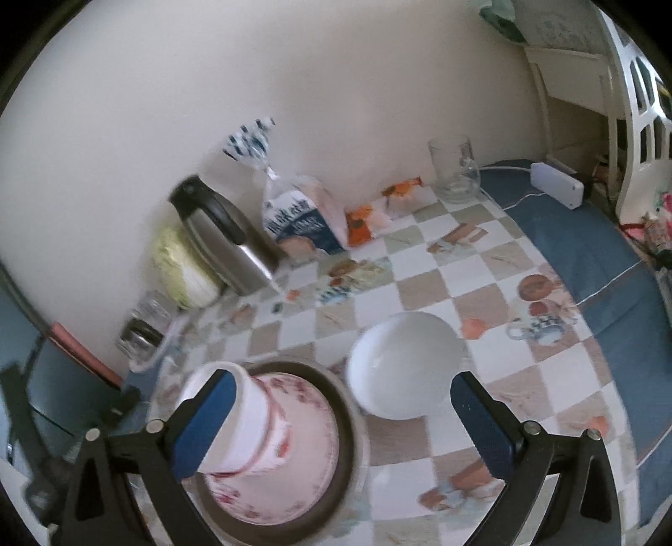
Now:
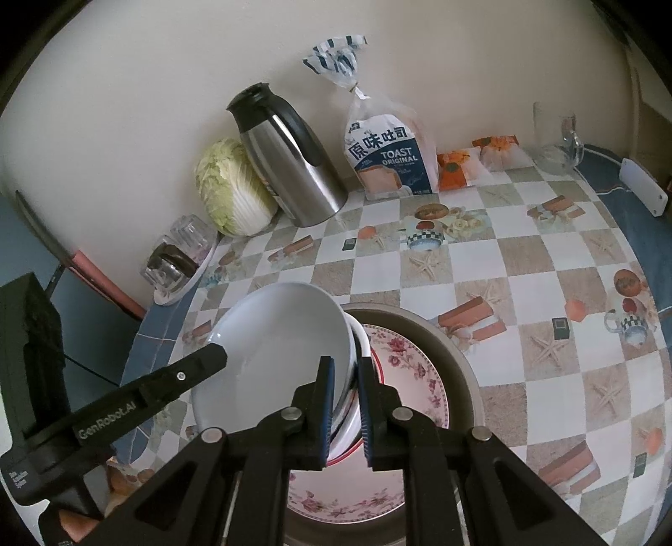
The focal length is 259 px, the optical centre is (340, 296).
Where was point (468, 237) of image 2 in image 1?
[371, 285]
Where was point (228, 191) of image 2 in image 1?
[179, 272]
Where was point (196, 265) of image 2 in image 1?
[162, 336]
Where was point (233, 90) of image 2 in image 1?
[172, 179]
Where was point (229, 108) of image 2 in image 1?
[170, 200]
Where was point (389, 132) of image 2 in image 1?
[295, 207]
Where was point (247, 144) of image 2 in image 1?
[187, 230]
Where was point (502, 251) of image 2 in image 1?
[400, 292]
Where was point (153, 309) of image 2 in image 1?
[129, 377]
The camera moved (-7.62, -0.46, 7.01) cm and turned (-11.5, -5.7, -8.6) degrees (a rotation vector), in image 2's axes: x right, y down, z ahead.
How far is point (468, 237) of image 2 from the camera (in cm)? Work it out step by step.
In image 1: (371, 285)
Lens distortion: too large to triangulate
Depth ≈ 30.7 cm
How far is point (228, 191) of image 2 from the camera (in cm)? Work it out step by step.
In image 1: (179, 272)
Lens distortion: too large to triangulate
Depth ≈ 42.0 cm
